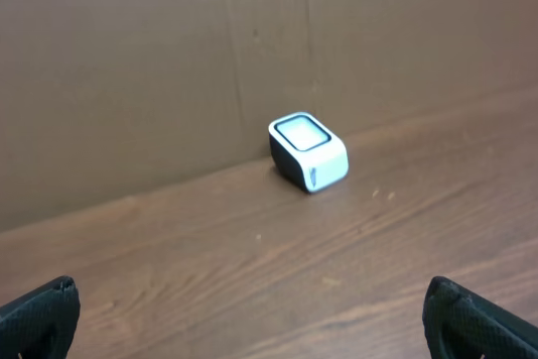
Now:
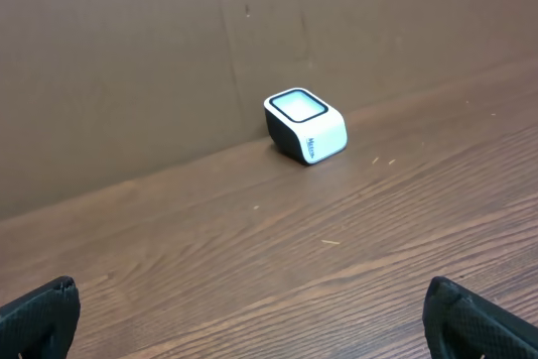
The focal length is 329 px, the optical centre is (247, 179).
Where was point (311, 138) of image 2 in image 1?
[314, 168]
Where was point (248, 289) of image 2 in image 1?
[252, 328]
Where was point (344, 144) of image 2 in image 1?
[344, 173]
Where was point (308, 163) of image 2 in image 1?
[310, 192]
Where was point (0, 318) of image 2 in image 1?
on the gripper
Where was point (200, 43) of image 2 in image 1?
[208, 65]
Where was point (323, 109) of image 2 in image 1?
[327, 138]
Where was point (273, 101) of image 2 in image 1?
[278, 126]
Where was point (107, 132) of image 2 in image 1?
[111, 148]
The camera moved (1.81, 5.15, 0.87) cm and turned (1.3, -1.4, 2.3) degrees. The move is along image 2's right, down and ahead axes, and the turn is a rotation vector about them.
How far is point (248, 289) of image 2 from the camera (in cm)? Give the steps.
Same point in image 1: (252, 328)
Lens distortion: small
Corrected for the turn = (252, 328) rotated by (-1.3, 1.4, -2.3) degrees = (266, 337)
Parallax in y = 337 - 289 = 48 px
Pixels from centre = 337 - 179 = 158 px
Depth = (focal length · move down - pixels from centre · move ahead) / parallax = (329 · 5.15 - 158 · 0.87) / 48 = (1694.35 - 137.46) / 48 = 1556.89 / 48 = 32.4 cm
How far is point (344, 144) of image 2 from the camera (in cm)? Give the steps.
Same point in image 1: (344, 173)
Lens distortion: small
Corrected for the turn = (344, 173) rotated by (-1.3, 1.4, -2.3) degrees = (353, 176)
Parallax in y = 176 - 144 = 32 px
Pixels from centre = 176 - 179 = -3 px
Depth = (focal length · move down - pixels from centre · move ahead) / parallax = (329 · 5.15 - (-3) · 0.87) / 32 = (1694.35 - (-2.61)) / 32 = 1696.96 / 32 = 53.0 cm
